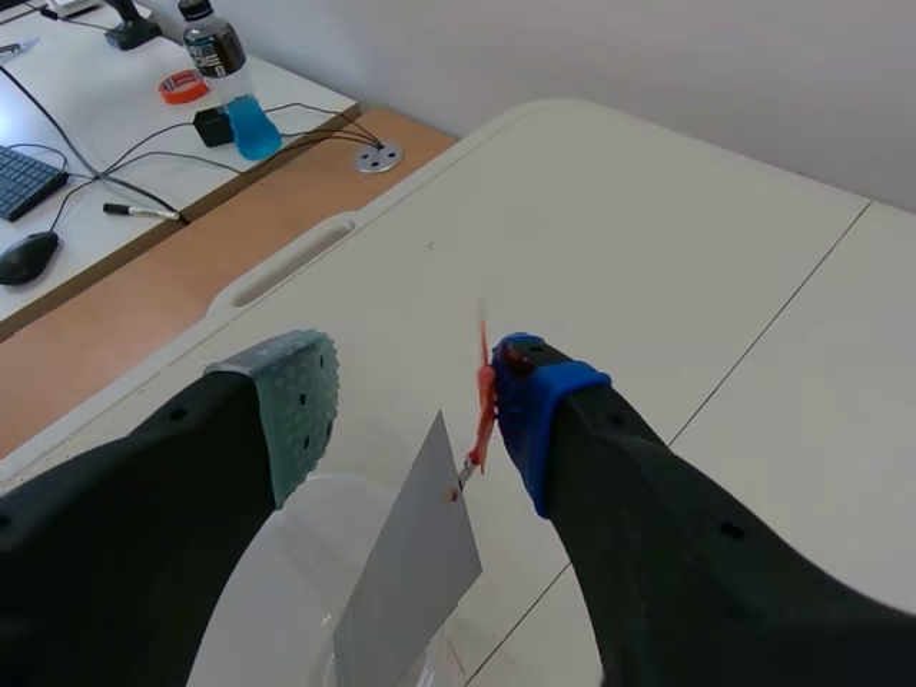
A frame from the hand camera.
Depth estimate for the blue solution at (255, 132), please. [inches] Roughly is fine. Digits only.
34
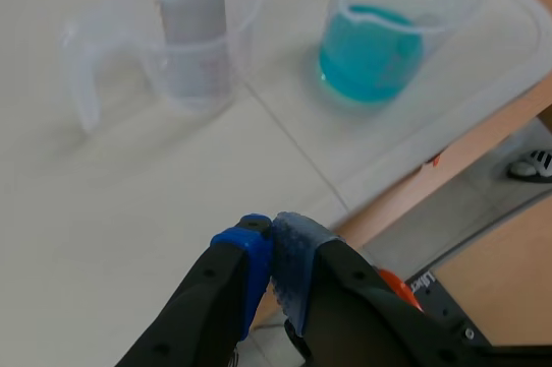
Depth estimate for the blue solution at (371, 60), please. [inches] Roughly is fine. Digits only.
11
